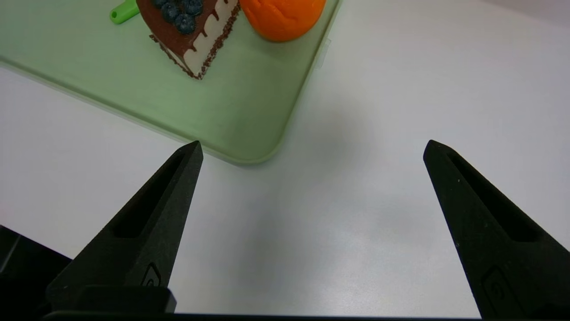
**Question:** Say the depth of the cake at (x=187, y=31).
**Answer:** From where the picture was taken, the cake at (x=187, y=31) is about 22.8 centimeters away.

**Question:** Looking at this photo, what's the depth of point (x=246, y=301)?
**Answer:** The camera is separated from point (x=246, y=301) by 25.3 centimeters.

**Question:** Quick one: depth of point (x=332, y=55)?
**Answer:** In this image, the depth of point (x=332, y=55) is roughly 27.1 centimeters.

**Question:** Could you tell me how far apart point (x=369, y=64) and the cake at (x=187, y=31) really are?
**Answer:** The distance of point (x=369, y=64) from the cake at (x=187, y=31) is about 16.1 centimeters.

